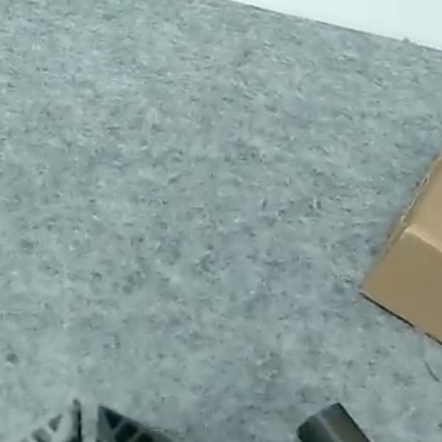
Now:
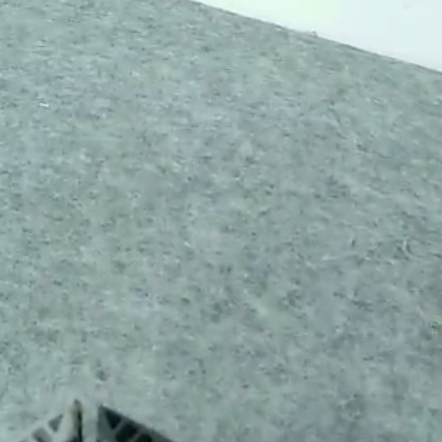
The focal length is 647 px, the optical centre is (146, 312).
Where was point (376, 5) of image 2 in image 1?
out of view
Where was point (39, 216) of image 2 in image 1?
out of view
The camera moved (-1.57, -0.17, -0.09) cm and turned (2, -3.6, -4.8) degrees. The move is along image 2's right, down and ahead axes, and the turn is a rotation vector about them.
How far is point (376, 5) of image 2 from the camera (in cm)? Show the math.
In image 1: out of view, so can't triangulate
Depth by eye ≈ 35.0 cm
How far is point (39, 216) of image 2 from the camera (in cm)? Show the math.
In image 1: out of view, so can't triangulate
Depth by eye ≈ 23.1 cm
